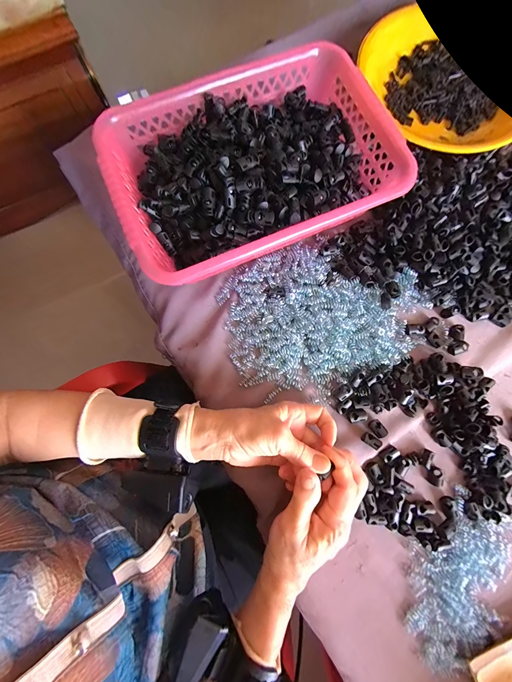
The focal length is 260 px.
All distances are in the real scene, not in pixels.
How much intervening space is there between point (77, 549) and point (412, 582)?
0.319 meters

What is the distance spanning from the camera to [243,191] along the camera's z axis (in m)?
0.263

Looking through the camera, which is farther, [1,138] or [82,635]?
[1,138]

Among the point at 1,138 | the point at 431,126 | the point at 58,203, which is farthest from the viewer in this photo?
the point at 58,203

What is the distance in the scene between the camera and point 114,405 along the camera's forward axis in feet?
0.828

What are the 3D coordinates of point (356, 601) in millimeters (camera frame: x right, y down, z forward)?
(104, 268, 268)

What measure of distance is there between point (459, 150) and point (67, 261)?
1.277m

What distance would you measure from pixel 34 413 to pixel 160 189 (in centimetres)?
25.5

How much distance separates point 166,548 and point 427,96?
64.1cm

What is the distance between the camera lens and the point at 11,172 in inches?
27.41

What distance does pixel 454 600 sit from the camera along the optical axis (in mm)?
261

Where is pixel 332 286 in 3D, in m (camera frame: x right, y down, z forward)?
(0.094, -0.067, 0.317)

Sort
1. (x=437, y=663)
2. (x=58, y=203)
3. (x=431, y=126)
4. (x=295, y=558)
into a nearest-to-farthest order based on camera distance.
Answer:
(x=295, y=558), (x=437, y=663), (x=431, y=126), (x=58, y=203)

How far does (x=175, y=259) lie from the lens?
302 millimetres

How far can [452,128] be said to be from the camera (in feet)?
1.208

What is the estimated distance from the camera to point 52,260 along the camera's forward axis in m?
1.025

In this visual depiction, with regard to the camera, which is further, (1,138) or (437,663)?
(1,138)

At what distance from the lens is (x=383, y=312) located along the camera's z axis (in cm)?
31.0

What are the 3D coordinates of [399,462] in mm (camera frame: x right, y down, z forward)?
(158, 133, 286)

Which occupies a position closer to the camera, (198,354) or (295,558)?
(295,558)

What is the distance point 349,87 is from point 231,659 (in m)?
0.588

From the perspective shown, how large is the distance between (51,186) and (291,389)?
3.201 feet

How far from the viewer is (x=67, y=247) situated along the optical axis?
102.3 cm
